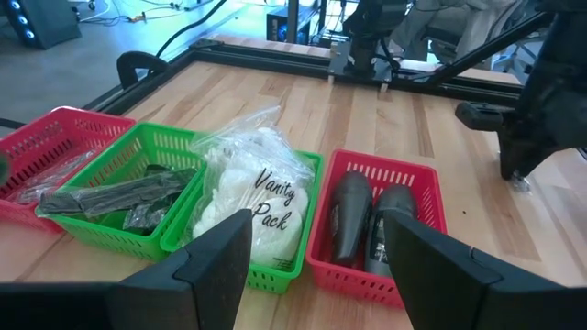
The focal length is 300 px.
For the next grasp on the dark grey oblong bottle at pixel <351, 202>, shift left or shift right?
Right
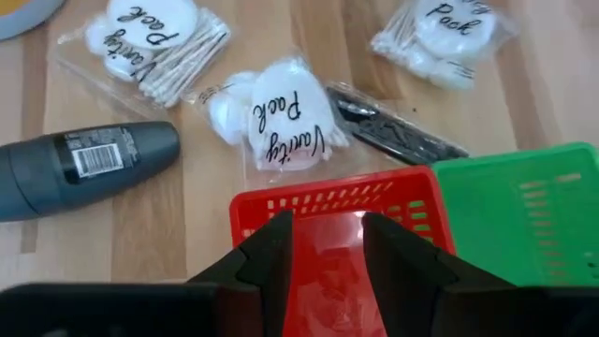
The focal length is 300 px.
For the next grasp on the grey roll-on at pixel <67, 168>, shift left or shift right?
Left
